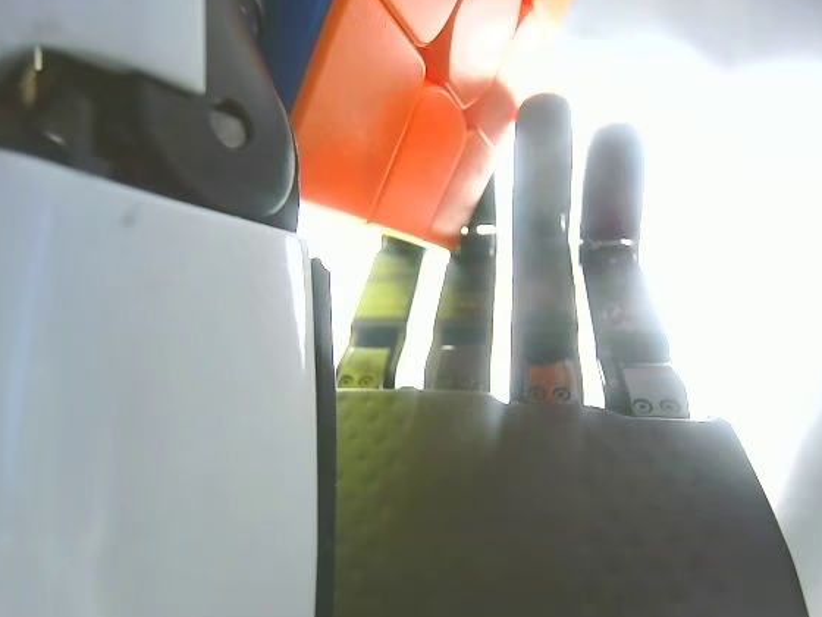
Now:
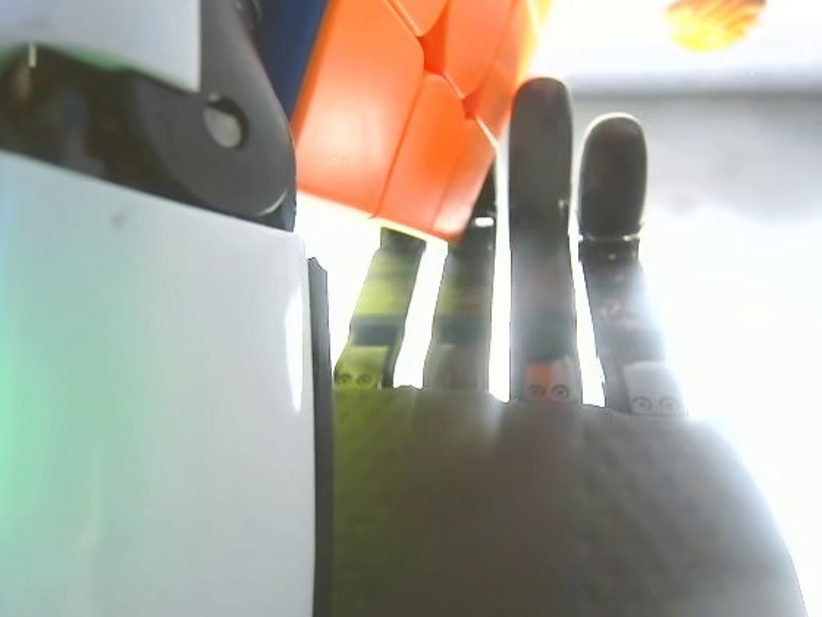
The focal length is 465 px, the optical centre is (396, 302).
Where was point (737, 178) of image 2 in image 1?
[684, 8]
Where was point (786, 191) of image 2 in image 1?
[728, 27]
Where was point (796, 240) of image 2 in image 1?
[730, 79]
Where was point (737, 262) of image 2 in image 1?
[671, 99]
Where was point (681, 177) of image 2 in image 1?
[629, 2]
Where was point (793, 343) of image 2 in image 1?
[712, 186]
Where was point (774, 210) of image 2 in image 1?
[714, 46]
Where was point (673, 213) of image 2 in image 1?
[615, 42]
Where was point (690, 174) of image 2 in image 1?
[638, 0]
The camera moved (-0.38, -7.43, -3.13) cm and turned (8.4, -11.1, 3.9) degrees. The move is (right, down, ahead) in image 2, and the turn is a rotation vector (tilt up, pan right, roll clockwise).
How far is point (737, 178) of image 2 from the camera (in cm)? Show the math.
Same point in image 1: (684, 8)
Lens distortion: too large to triangulate
Estimated depth ≈ 29.1 cm
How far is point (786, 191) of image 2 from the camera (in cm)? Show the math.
Same point in image 1: (728, 27)
Lens distortion: too large to triangulate
Estimated depth ≈ 27.9 cm
